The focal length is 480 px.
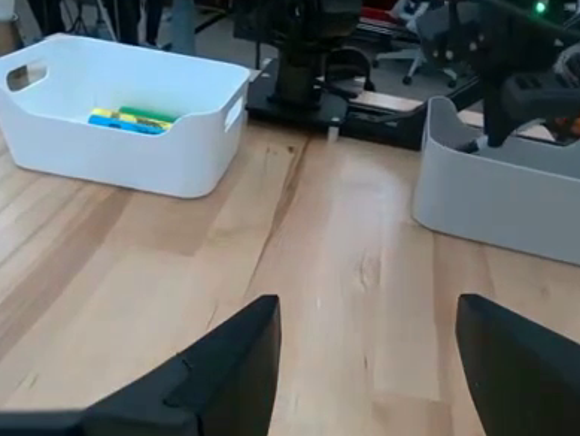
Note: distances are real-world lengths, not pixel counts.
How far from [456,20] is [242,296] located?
26.3 cm

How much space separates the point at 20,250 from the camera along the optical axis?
353 mm

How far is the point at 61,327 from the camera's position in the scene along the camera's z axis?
0.298 m

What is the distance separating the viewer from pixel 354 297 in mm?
346

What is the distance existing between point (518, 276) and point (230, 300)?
0.780 ft

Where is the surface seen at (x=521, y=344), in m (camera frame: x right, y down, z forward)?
(0.038, 0.020, 0.075)

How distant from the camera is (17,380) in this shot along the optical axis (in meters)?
0.265

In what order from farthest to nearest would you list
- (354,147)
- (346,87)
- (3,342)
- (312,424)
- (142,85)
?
(346,87) → (354,147) → (142,85) → (3,342) → (312,424)

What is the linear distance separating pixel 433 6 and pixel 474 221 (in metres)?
0.181

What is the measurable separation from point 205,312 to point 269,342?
0.774 feet

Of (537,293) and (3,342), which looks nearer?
(3,342)

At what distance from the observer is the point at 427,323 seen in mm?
331

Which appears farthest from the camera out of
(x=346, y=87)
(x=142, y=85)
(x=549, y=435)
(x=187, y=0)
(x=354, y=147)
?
(x=187, y=0)

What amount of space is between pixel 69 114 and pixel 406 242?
357 millimetres

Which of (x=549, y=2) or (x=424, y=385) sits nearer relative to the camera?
(x=424, y=385)

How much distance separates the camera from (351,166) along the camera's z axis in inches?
20.57

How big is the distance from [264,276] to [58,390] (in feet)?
0.485

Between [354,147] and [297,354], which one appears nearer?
[297,354]

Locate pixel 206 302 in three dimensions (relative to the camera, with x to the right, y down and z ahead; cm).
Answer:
(-5.5, 5.7, 32.7)

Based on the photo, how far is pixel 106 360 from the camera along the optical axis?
28.1 cm

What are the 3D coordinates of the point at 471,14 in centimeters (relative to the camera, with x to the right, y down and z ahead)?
(14.0, -15.6, 36.4)

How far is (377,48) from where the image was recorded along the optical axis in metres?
3.809

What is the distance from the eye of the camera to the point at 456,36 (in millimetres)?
369
